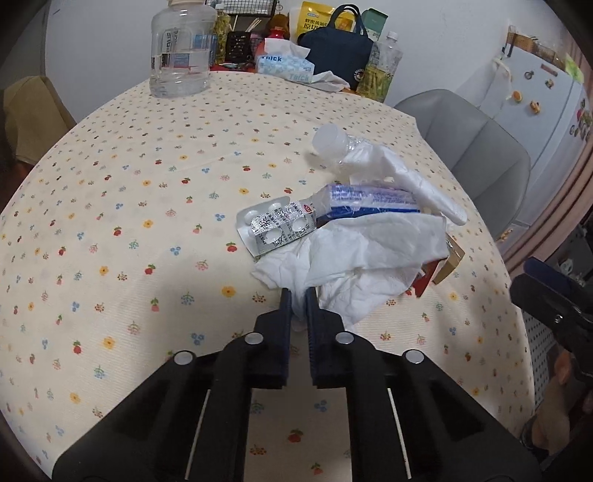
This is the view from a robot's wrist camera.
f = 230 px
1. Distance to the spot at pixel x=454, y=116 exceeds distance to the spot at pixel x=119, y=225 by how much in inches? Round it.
14
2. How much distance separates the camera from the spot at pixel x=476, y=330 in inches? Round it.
5
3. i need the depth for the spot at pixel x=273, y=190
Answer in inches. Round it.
7
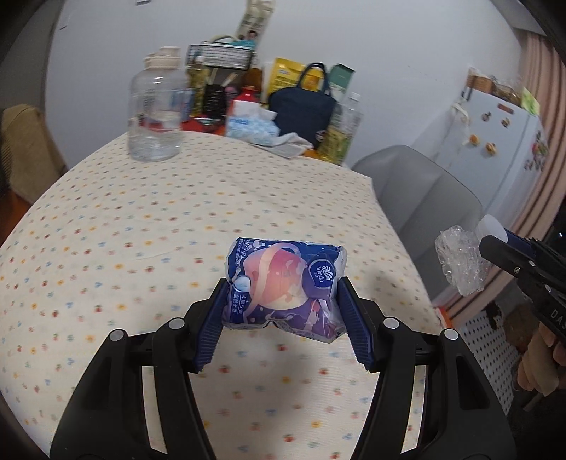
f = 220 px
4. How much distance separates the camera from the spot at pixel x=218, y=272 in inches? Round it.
9
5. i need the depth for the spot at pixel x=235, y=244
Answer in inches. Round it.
5
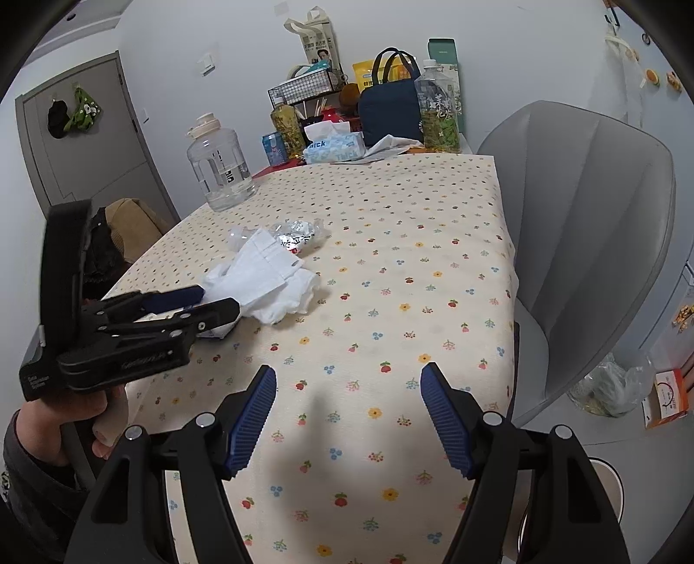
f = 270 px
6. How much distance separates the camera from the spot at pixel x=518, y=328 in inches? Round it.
18
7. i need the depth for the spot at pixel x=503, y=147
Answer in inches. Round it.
17
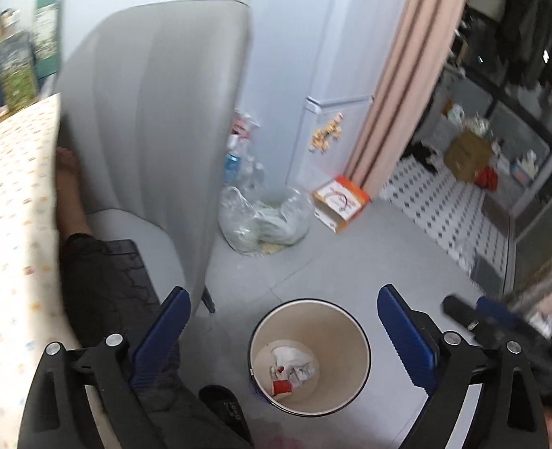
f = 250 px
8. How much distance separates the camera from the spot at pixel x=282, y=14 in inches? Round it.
24
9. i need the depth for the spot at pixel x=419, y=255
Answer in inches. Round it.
46
